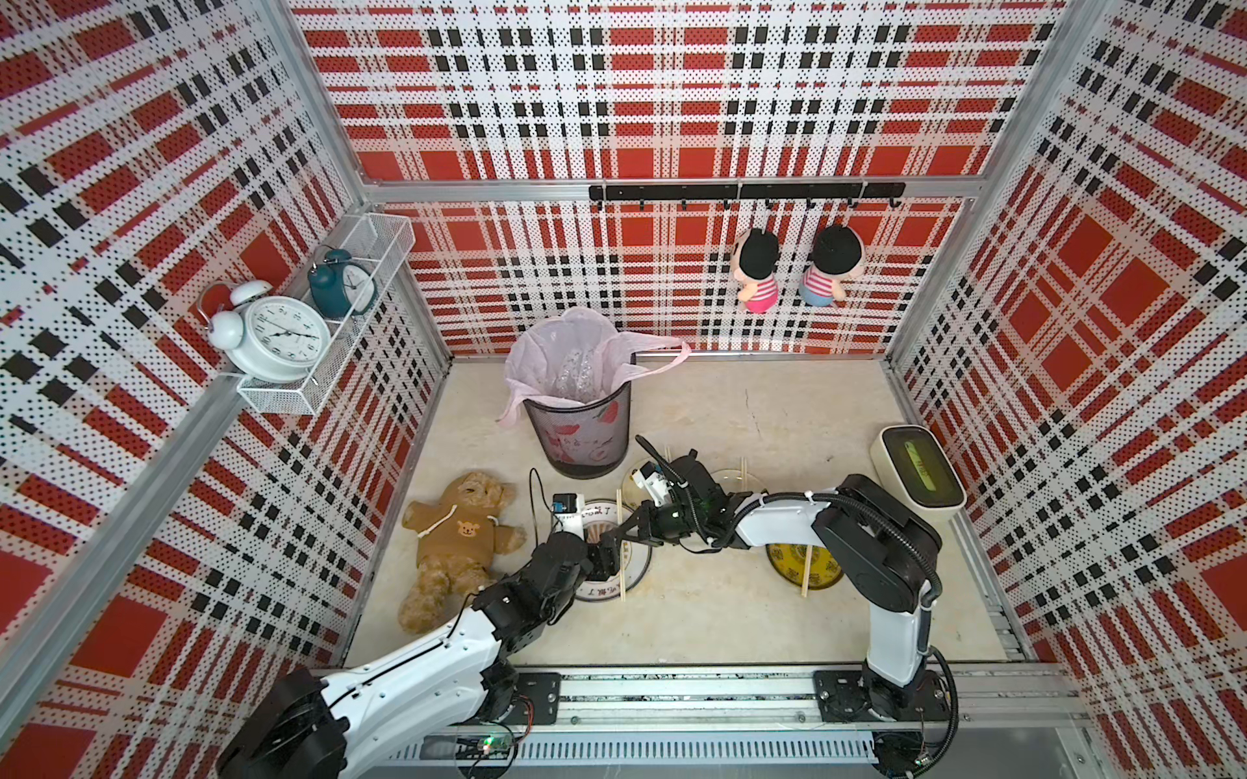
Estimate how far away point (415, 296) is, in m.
1.096
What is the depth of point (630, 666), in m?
0.792
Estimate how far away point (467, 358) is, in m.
1.289
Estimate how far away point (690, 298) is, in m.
1.164
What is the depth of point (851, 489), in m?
0.548
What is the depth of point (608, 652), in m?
0.799
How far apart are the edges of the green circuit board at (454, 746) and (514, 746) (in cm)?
11.2
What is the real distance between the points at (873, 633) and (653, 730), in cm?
36.8
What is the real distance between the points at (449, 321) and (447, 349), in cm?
10.4
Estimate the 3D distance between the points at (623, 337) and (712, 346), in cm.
44.5
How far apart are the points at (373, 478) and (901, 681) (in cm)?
98.3
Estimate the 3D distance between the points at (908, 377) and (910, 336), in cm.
11.2
